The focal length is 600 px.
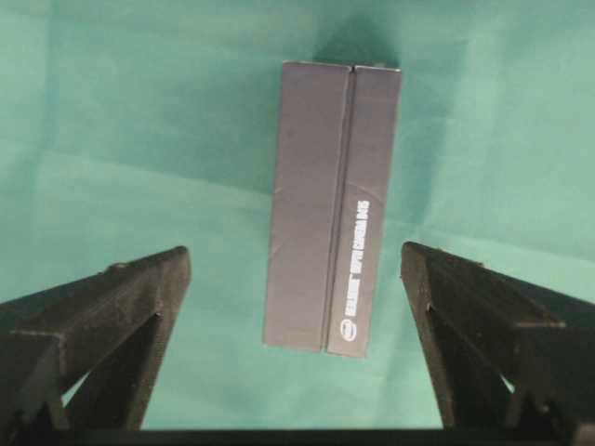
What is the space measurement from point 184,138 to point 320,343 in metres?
0.16

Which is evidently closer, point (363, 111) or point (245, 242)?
point (363, 111)

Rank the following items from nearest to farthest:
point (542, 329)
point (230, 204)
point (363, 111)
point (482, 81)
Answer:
point (542, 329)
point (363, 111)
point (482, 81)
point (230, 204)

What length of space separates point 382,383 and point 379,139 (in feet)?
0.64

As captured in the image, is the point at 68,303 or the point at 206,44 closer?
the point at 68,303

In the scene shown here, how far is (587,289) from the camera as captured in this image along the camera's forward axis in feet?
1.18

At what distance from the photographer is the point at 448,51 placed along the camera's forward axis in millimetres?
335

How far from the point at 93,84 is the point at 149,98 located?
0.04m

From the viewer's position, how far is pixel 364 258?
0.933ft

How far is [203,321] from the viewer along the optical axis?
410 millimetres

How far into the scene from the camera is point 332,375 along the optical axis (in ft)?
1.32

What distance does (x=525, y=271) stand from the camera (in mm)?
362

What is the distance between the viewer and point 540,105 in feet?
1.10

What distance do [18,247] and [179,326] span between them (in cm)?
12.2

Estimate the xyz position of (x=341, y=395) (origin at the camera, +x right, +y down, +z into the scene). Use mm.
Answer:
(32, 110, 406)

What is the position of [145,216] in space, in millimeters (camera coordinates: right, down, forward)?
(-97, -10, 395)

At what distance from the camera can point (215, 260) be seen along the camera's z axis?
1.300 ft

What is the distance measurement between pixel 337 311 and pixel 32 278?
0.774 feet

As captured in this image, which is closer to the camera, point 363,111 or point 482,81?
point 363,111

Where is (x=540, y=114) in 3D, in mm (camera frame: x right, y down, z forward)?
(138, -66, 336)

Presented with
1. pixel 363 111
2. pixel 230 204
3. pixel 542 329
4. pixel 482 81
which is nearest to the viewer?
pixel 542 329

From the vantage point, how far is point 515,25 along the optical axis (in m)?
0.33
